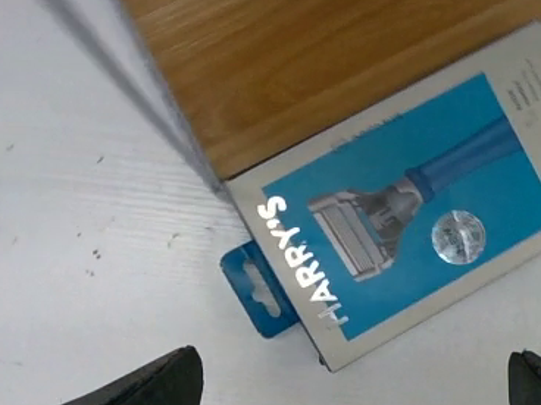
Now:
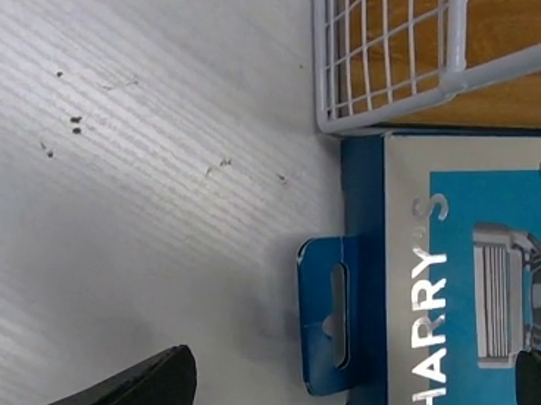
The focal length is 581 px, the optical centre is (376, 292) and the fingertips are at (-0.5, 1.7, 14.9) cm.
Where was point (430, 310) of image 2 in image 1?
[304, 261]
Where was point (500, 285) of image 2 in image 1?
[344, 227]
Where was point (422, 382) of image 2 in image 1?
[321, 304]
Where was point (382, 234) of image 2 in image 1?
[252, 234]
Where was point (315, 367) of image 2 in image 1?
[259, 322]
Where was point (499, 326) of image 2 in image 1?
[357, 252]
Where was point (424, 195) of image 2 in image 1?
[265, 202]
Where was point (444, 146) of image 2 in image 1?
[262, 170]
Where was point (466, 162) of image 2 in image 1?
[281, 171]
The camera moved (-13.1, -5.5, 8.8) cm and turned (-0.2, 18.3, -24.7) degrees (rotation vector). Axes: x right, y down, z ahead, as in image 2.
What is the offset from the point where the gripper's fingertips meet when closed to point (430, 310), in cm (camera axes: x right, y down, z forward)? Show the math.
Same point in image 1: (304, 261)
Lens distortion: small
With the camera's turn undone = (304, 261) rotated by (0.2, -18.3, 24.7) degrees = (130, 184)
Shift in x = 130 − 430 = -300 px
Pixels from centre = 130 − 376 = -246 px
Depth = (focal length × move right − pixels from centre × move ahead) / shift = (581 × (-13.1) − (-246) × 8.8) / (-300) = (-7611.1 − (-2164.8)) / (-300) = -5446.3 / (-300) = 18.2 cm
Right of the camera = (x − centre x) × depth / focal length = (430 − 376) × 18.2 / 581 = 1.7 cm
Down from the camera = (y − centre y) × depth / focal length = (310 − 292) × 18.2 / 581 = 0.6 cm
Offset = (right, down, depth) − fingertips = (1.7, 0.6, 18.2) − (-0.5, 1.7, 14.9) = (2.2, -1.1, 3.3) cm
Is that point where the fingertips would close? no
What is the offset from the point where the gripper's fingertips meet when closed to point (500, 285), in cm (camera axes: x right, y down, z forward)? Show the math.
Same point in image 1: (344, 227)
Lens distortion: small
With the camera's turn undone = (344, 227) rotated by (0.2, -18.3, 24.7) degrees = (188, 172)
Shift in x = 188 − 500 = -312 px
Pixels from centre = 188 − 376 = -188 px
Depth = (focal length × move right − pixels from centre × move ahead) / shift = (581 × (-13.1) − (-188) × 8.8) / (-312) = (-7611.1 − (-1654.4)) / (-312) = -5956.7 / (-312) = 19.1 cm
Right of the camera = (x − centre x) × depth / focal length = (500 − 376) × 19.1 / 581 = 4.1 cm
Down from the camera = (y − centre y) × depth / focal length = (285 − 292) × 19.1 / 581 = -0.2 cm
Offset = (right, down, depth) − fingertips = (4.1, -0.2, 19.1) − (-0.5, 1.7, 14.9) = (4.6, -1.9, 4.2) cm
Is that point where the fingertips would close? no
